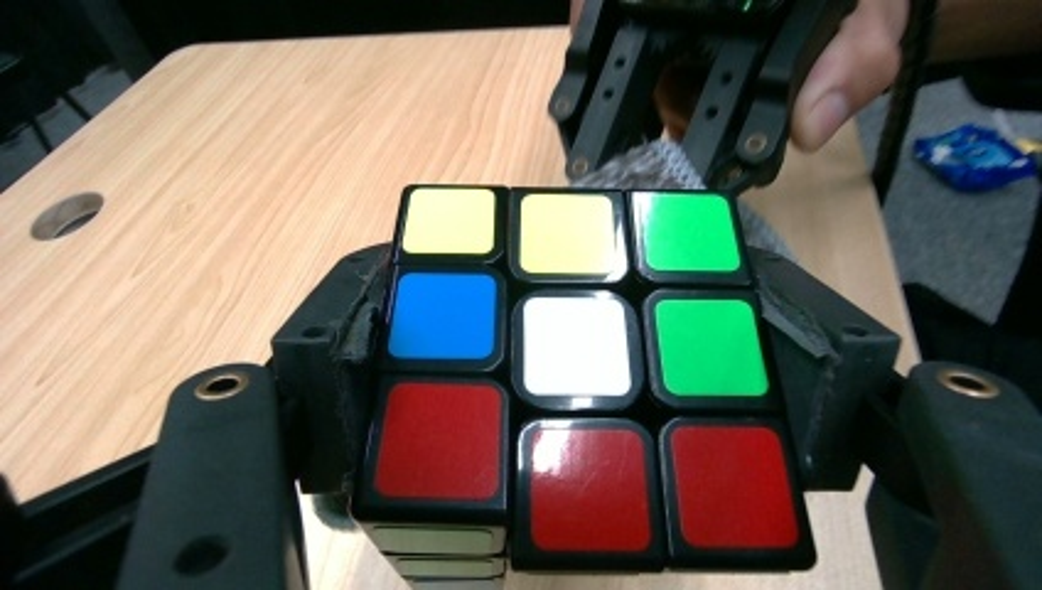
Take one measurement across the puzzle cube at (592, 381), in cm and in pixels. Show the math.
Real size ~ 6.1 cm
Opposite edges: (380, 389), (775, 375)
Size in the image = sqrt((775 - 380)**2 + (389 - 375)**2) = 395 px
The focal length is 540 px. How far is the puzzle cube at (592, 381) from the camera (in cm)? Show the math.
Distance = focal length * real size / size in the image = 540 * 6.1 / 395 = 8.3 cm
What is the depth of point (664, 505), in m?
0.07
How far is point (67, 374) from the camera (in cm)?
28.1
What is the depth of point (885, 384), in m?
0.07
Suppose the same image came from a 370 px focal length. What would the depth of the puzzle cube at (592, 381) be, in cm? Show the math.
Distance = focal length * real size / size in the image = 370 * 6.1 / 395 = 5.7 cm
